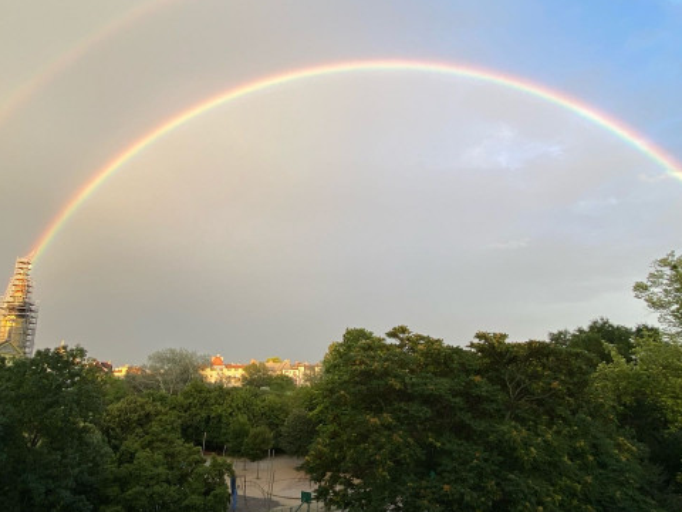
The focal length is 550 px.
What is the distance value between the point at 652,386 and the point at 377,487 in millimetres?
16300

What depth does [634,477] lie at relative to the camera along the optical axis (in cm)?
1465

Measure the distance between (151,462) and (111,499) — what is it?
1.74 metres

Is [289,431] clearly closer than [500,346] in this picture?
No

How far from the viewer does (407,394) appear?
569 inches

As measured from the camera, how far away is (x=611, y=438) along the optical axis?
15.1 metres

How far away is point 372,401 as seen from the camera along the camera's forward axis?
14450mm

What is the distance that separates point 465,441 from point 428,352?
2.70 meters

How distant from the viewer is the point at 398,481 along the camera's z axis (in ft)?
41.5

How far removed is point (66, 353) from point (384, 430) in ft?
36.6

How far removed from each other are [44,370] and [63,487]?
3659 mm

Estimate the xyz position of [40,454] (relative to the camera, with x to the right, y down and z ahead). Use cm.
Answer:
(-936, 622, 1635)

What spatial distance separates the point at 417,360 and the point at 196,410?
41.6 m

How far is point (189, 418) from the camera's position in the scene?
50.7 meters

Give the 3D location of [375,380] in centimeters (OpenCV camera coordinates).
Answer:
(87, 328, 1410)

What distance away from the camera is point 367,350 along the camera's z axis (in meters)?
15.1

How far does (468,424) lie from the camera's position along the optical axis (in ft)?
45.4

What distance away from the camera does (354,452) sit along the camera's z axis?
13465 mm

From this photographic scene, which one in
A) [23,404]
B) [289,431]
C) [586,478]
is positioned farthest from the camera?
[289,431]

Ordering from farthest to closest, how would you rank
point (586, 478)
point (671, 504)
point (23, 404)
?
point (671, 504), point (23, 404), point (586, 478)

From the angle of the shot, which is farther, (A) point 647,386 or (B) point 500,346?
(A) point 647,386

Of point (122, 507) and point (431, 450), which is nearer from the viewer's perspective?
point (431, 450)

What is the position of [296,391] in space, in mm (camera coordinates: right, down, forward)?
(-5487, 16570, 64949)
